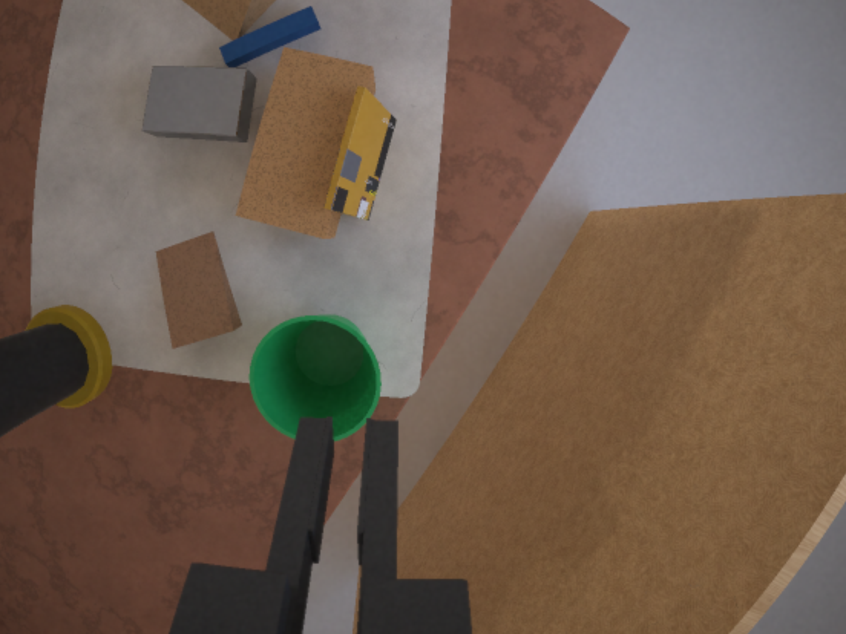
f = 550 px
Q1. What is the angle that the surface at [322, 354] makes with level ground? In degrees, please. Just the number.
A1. 0

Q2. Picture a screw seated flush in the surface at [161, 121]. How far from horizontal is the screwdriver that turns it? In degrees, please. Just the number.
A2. 90

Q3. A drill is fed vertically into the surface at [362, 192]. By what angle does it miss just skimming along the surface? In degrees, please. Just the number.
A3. 15

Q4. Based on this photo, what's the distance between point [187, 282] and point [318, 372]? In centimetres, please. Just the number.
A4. 13

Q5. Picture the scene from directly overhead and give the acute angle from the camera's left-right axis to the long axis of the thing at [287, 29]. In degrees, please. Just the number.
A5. 22

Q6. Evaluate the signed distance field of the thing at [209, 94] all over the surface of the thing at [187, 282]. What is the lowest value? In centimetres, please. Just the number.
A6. 7

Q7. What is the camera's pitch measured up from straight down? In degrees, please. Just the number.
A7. 10

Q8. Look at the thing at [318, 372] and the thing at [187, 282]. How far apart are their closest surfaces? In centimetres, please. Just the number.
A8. 4

